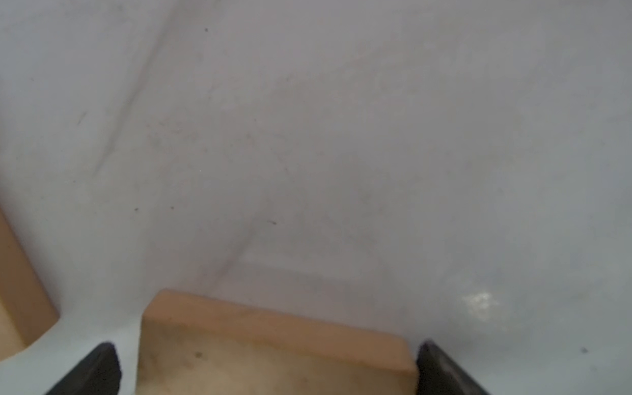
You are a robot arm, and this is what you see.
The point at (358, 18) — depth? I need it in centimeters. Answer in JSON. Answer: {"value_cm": 8.9}
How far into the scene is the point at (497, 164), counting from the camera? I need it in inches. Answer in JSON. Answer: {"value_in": 3.9}
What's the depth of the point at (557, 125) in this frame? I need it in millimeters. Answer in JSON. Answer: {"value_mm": 98}
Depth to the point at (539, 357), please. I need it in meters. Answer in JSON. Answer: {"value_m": 0.113}
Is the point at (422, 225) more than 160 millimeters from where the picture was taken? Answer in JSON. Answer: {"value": false}
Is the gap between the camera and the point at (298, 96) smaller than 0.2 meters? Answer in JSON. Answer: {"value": true}
